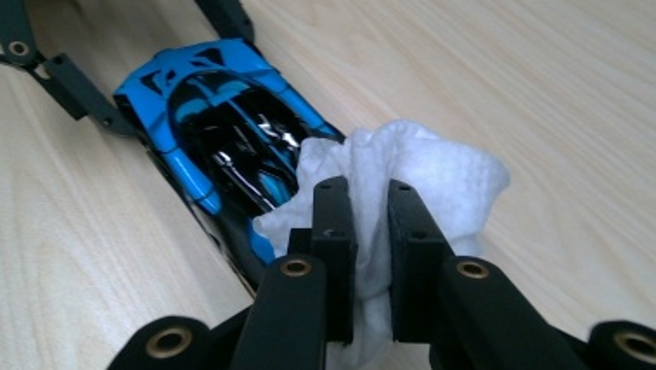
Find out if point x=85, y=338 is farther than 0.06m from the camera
Yes
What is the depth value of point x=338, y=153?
0.103m
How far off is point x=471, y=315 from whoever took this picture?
0.056m
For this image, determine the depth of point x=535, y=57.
0.224m
